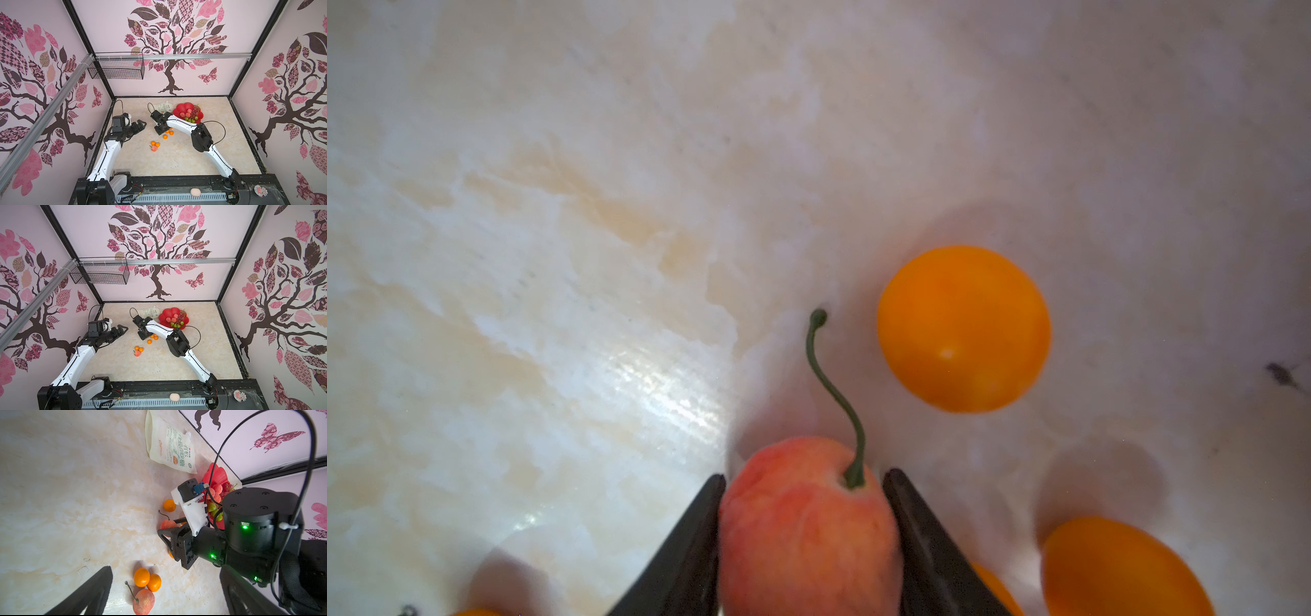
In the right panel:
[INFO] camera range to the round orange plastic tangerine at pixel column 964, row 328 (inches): 2.5
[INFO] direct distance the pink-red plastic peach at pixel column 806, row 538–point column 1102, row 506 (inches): 3.7
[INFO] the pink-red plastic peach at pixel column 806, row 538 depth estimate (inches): 2.6
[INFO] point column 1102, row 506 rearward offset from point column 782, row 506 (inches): 1.2
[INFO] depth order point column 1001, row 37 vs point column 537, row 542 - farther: point column 537, row 542
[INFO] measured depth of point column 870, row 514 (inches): 2.8
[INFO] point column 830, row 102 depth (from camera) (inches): 3.2
